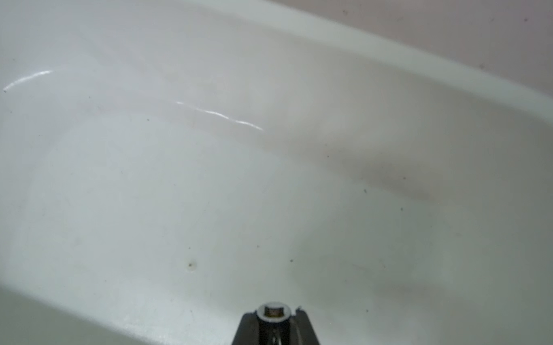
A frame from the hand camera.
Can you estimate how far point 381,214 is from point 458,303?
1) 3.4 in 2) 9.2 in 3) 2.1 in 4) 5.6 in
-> 3
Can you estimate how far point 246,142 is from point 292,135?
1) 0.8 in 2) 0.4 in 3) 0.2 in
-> 1
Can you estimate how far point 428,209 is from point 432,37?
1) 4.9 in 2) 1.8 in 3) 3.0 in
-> 3
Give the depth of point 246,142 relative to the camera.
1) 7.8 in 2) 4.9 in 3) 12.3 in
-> 2
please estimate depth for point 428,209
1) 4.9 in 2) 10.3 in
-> 1
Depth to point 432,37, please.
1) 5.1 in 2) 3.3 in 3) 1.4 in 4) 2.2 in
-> 1
